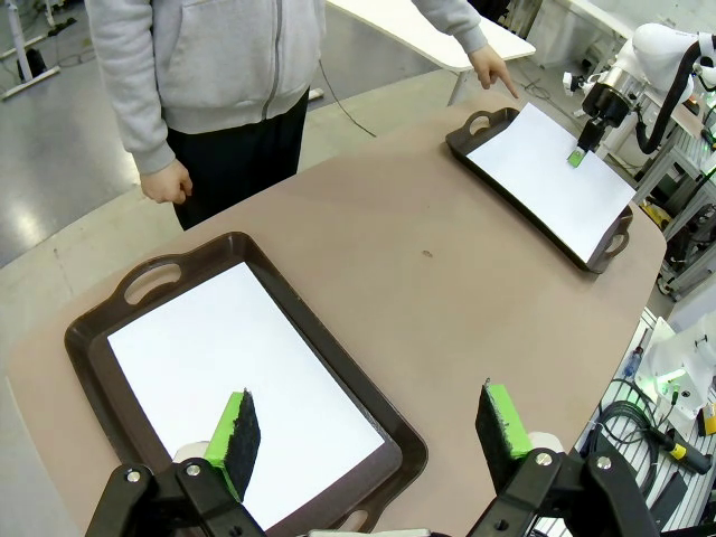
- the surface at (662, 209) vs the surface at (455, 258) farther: The surface at (662, 209)
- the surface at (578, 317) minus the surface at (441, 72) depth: -87.0 inches
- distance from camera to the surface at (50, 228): 58.0 inches
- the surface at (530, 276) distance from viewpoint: 24.4 inches
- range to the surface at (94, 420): 15.4 inches
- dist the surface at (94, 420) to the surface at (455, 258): 21.8 inches
